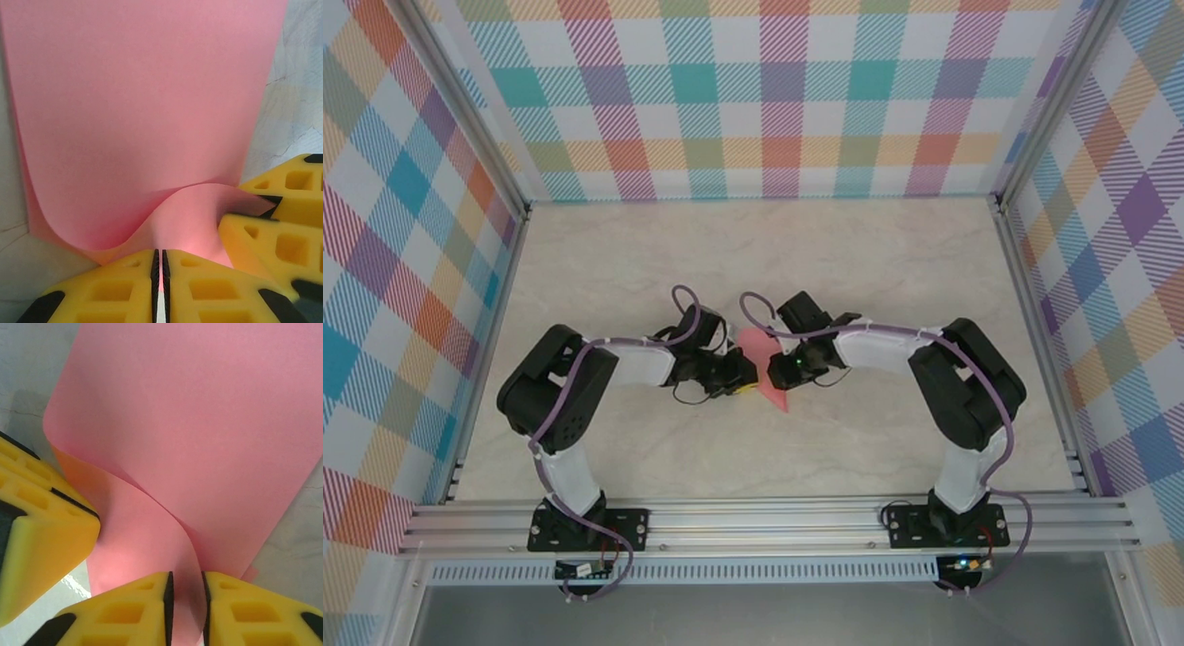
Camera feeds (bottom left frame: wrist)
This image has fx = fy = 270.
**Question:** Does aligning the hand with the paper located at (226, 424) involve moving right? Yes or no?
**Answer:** yes

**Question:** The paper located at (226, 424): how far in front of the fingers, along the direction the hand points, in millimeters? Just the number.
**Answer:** 17

